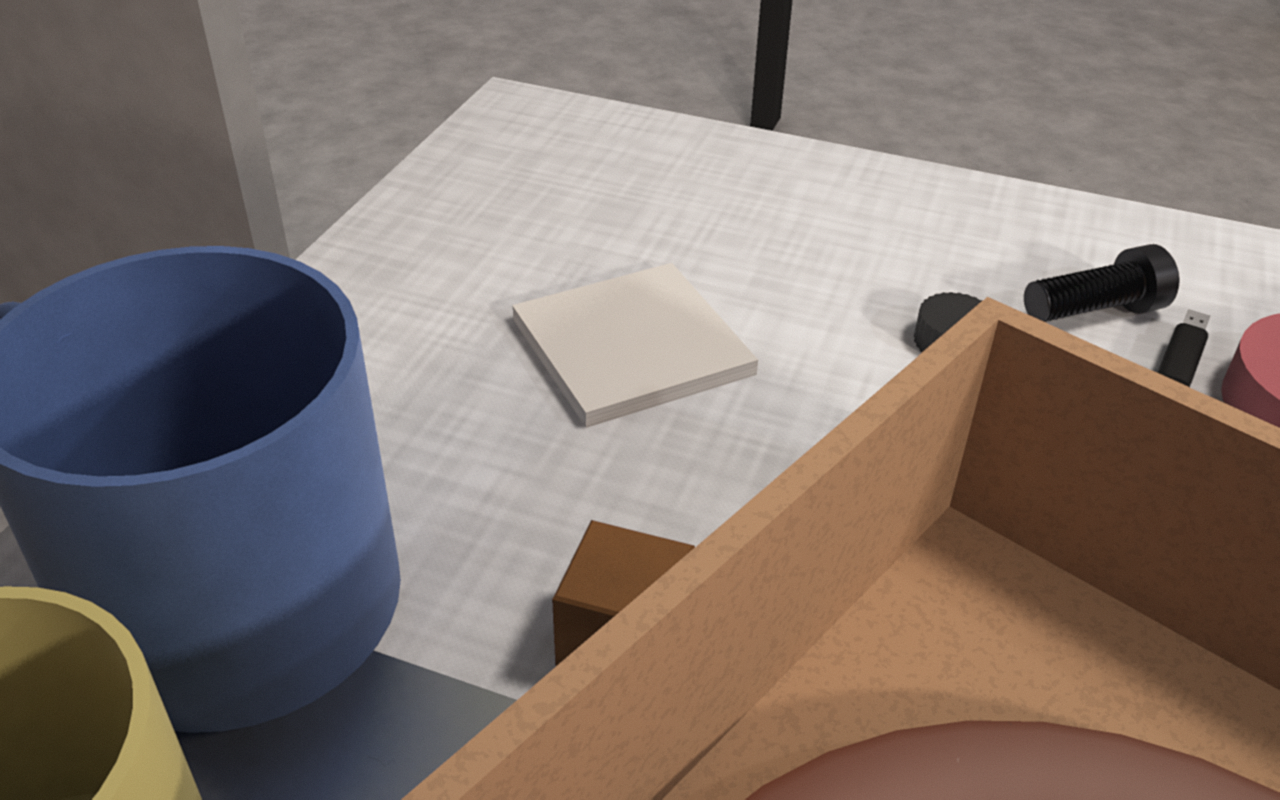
Camera-to-plug at (1185, 348) range?
42 cm.
Of the bolt at (1109, 286) and the mug at (231, 535), which sits deeper in the scene?
The bolt.
distance camera the tile at (632, 343)
43 cm.
what is distance between the bolt at (1109, 286) and the tile at (632, 343)
18 cm.
Check the photo: how much farther is pixel (312, 299) than pixel (746, 565)?
5 cm.
Distance from camera: which is greater, pixel (140, 246) or pixel (793, 29)?
Pixel (793, 29).
Ranking pixel (1186, 377) and pixel (884, 607) by distance from the camera, which comes out farther?
Pixel (1186, 377).
Report the depth value at pixel (518, 46).
237 cm.
